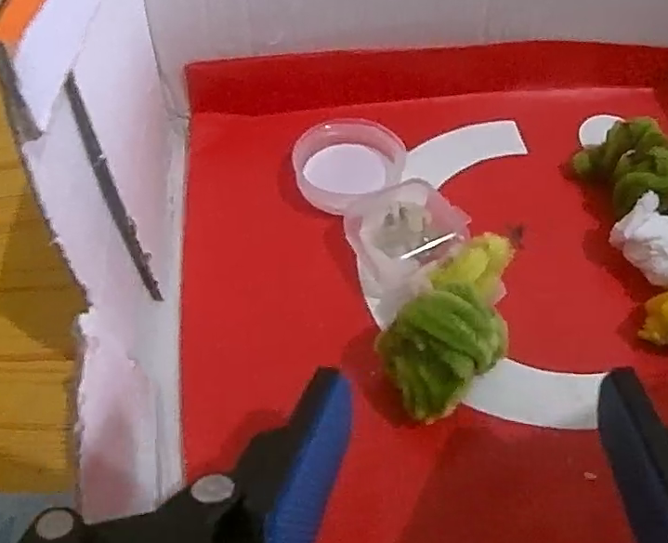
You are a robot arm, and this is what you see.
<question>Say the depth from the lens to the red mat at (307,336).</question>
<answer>6.9 inches</answer>
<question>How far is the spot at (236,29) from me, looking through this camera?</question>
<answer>7.9 inches</answer>
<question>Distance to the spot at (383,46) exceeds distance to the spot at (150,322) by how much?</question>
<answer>1.4 inches</answer>
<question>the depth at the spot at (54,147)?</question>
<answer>4.4 inches</answer>
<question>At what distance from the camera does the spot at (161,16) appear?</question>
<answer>7.5 inches</answer>
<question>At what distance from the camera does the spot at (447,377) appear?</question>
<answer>5.5 inches</answer>
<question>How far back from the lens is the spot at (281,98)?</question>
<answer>8.8 inches</answer>
